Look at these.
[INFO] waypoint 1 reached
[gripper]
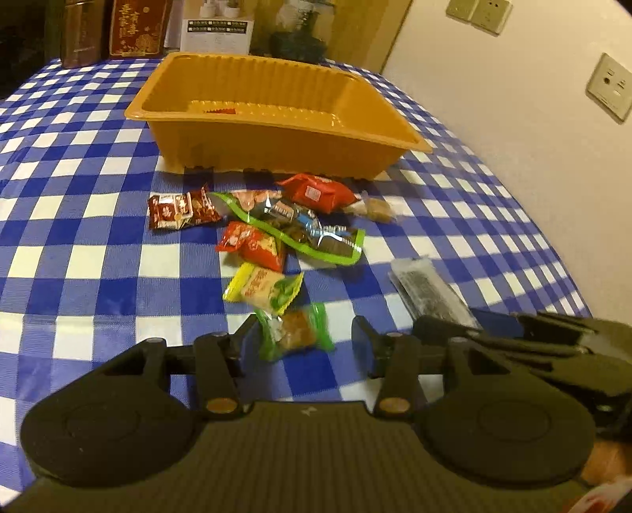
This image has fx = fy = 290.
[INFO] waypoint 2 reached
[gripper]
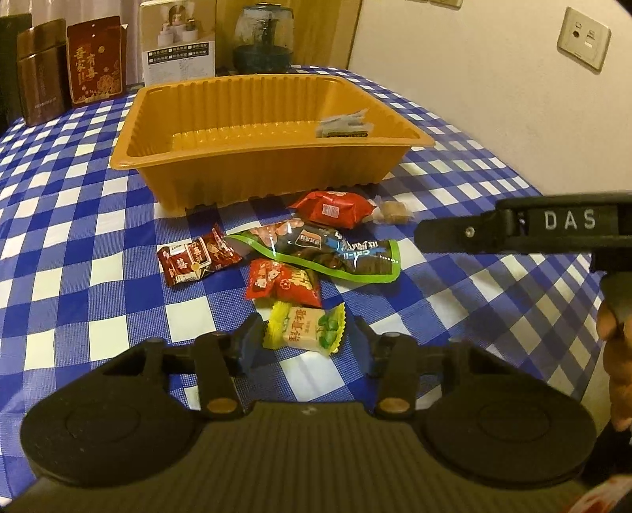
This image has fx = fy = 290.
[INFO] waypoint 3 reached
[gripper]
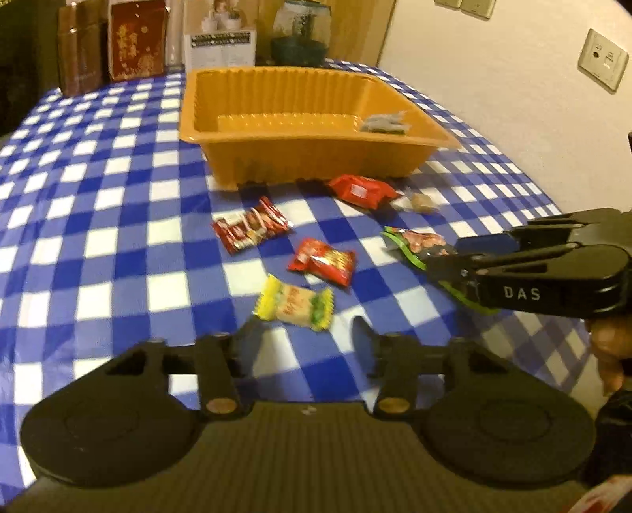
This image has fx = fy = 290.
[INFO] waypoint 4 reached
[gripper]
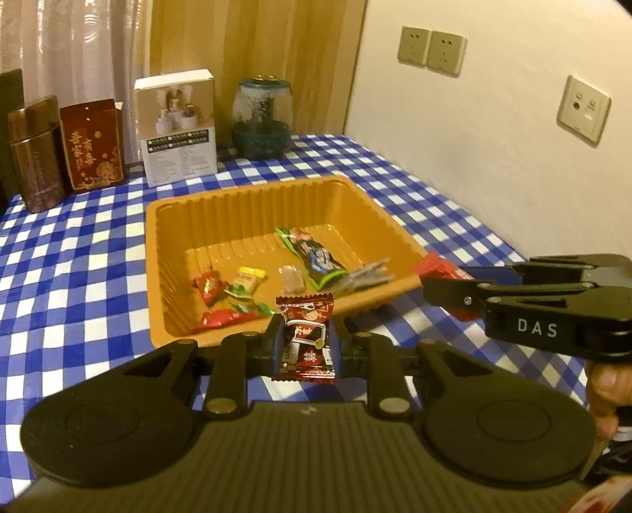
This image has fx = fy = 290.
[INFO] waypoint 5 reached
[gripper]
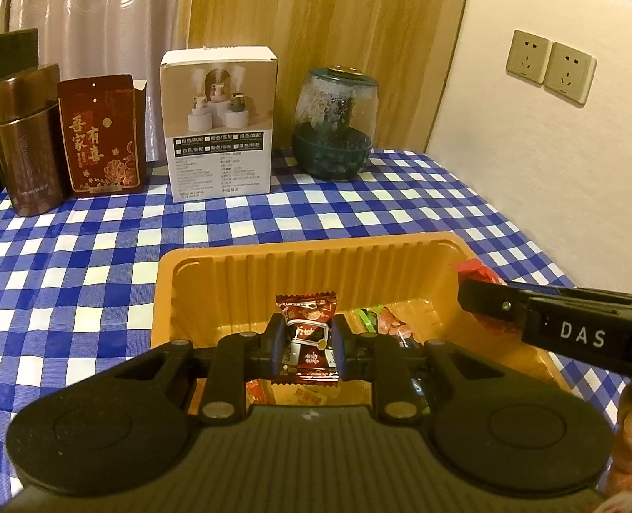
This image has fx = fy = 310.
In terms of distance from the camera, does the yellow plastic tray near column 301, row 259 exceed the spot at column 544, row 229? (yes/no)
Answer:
no
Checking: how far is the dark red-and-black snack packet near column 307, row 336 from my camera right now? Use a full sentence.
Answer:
Looking through the camera, the dark red-and-black snack packet near column 307, row 336 is about 0.147 meters away.
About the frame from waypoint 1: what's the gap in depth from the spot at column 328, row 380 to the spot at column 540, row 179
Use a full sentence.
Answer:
From the viewpoint, the spot at column 540, row 179 is farther than the spot at column 328, row 380 by approximately 0.214 meters.
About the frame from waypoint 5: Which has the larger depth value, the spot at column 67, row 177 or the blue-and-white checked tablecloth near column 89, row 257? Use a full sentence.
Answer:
From the camera's viewpoint, the farther of the spot at column 67, row 177 and the blue-and-white checked tablecloth near column 89, row 257 is the spot at column 67, row 177.
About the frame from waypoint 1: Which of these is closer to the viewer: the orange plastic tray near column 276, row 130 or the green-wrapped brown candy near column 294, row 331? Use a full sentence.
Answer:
Comparing how far the orange plastic tray near column 276, row 130 and the green-wrapped brown candy near column 294, row 331 are from the camera, the nearer is the green-wrapped brown candy.
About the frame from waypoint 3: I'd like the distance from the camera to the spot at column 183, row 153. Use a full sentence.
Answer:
The camera is separated from the spot at column 183, row 153 by 0.283 meters.
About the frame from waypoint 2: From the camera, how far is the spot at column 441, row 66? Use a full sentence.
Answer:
The depth at the spot at column 441, row 66 is 0.468 meters.
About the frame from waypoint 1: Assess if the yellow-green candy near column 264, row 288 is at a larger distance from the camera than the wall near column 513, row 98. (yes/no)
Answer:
no
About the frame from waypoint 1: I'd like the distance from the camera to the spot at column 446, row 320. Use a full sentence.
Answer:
The distance from the camera to the spot at column 446, row 320 comes out to 0.160 meters.
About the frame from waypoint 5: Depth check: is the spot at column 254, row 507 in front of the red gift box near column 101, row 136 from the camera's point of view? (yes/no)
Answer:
yes
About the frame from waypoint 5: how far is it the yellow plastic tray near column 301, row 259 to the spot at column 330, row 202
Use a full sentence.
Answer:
The distance from the yellow plastic tray near column 301, row 259 to the spot at column 330, row 202 is 0.198 meters.
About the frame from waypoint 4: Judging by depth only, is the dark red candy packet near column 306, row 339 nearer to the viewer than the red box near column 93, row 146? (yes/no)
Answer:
yes
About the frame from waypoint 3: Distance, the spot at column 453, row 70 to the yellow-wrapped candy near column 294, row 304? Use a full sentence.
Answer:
A string stretched from the spot at column 453, row 70 to the yellow-wrapped candy near column 294, row 304 would measure 0.636 meters.
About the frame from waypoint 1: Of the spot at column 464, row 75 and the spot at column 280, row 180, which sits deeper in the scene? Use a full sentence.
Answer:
Out of the spot at column 464, row 75 and the spot at column 280, row 180, the one further from the camera is the spot at column 464, row 75.
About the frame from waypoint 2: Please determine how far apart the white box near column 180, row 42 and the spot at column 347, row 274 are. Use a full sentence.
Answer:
Going straight from the white box near column 180, row 42 to the spot at column 347, row 274 covers 0.482 meters.
